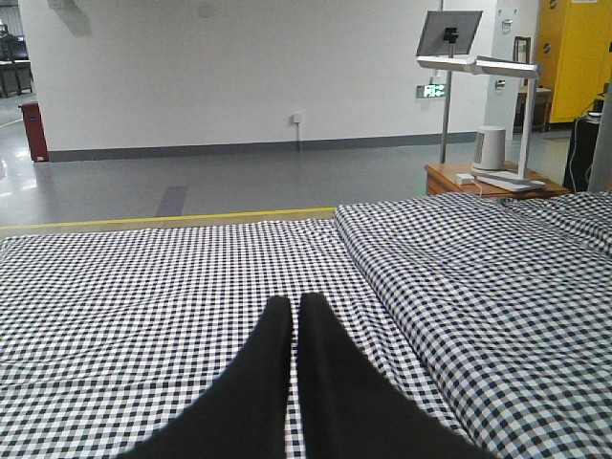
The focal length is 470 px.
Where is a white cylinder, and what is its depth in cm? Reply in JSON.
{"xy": [490, 155], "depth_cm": 197.1}
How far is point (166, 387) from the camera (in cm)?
80.1
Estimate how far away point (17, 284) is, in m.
1.169
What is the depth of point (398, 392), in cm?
7.6
